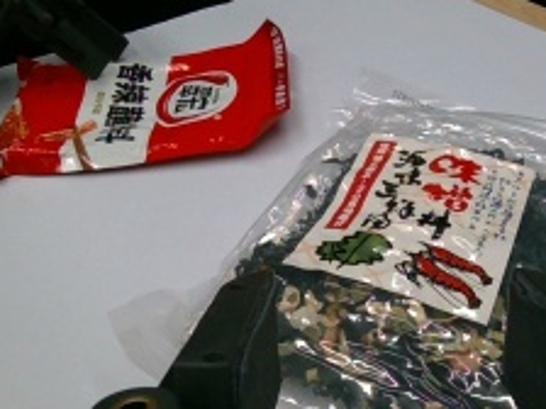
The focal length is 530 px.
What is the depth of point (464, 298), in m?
0.234
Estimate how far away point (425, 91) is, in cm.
40.0
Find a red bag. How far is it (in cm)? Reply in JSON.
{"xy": [188, 108], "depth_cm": 38.8}
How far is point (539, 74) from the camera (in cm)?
40.6
